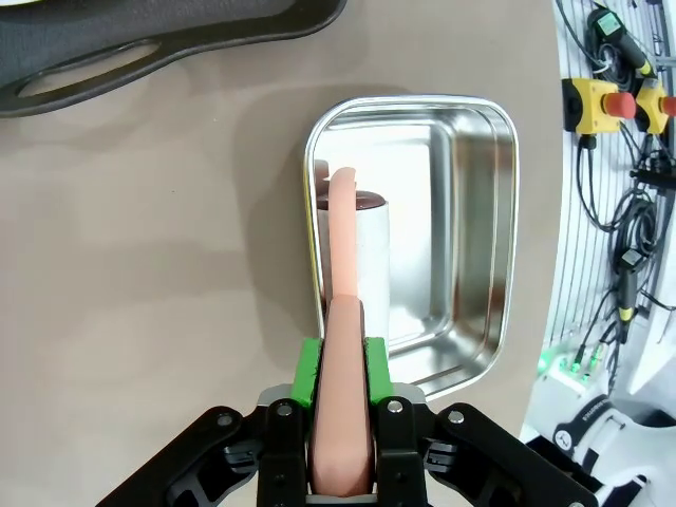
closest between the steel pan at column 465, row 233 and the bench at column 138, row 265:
the bench
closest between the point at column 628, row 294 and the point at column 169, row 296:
the point at column 169, row 296
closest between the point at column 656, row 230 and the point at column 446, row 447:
the point at column 446, row 447
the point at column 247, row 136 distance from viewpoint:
0.205 meters
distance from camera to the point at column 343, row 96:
0.216 meters
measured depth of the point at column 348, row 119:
0.214 meters
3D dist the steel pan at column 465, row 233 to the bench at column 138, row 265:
0.214 meters
